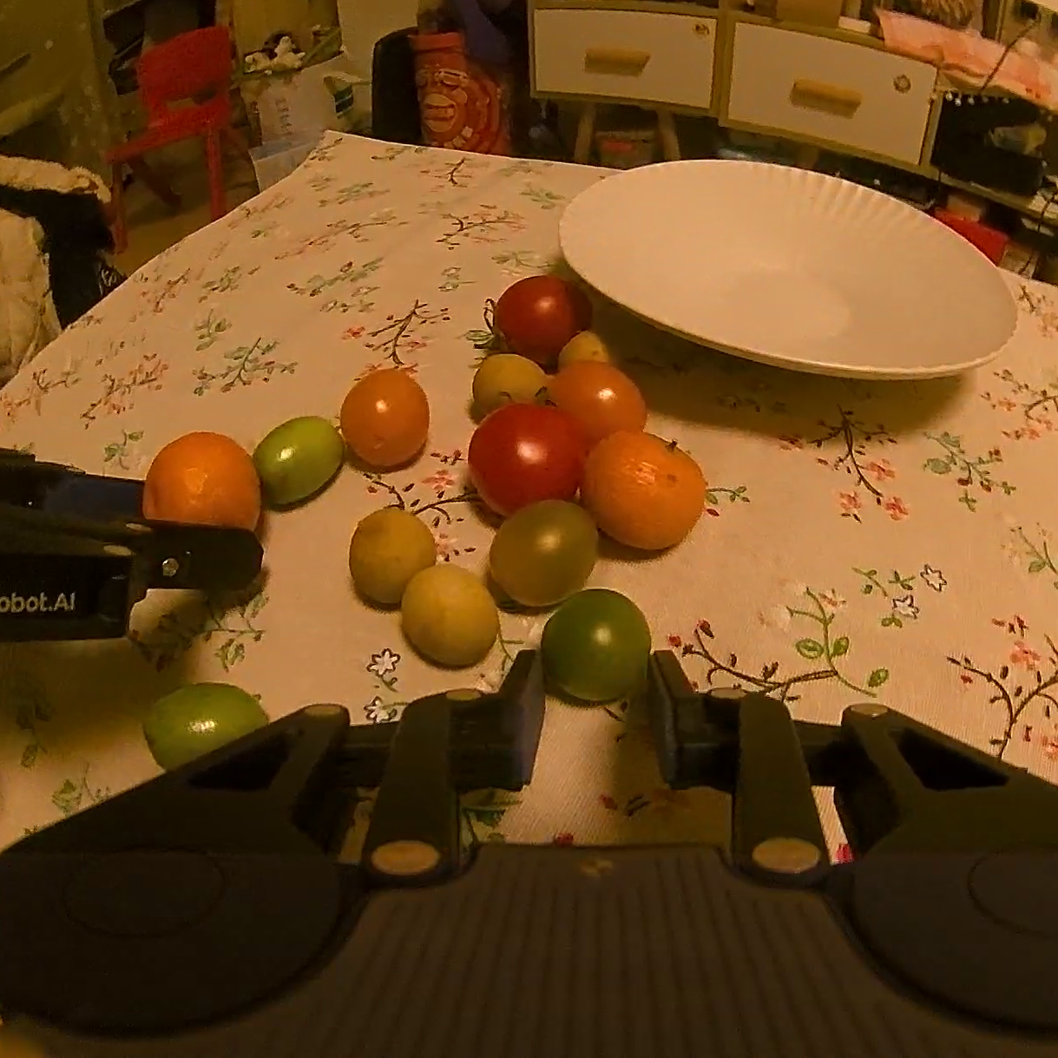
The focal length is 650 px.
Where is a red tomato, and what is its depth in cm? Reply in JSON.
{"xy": [527, 456], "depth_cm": 19.0}
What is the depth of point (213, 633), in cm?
17.6
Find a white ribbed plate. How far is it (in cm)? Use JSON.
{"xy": [928, 225], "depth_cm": 28.6}
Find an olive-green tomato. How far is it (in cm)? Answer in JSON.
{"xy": [543, 551], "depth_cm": 17.3}
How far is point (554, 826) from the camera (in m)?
0.141
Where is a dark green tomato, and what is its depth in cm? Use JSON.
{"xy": [597, 642], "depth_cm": 14.4}
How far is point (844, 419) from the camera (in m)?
0.234
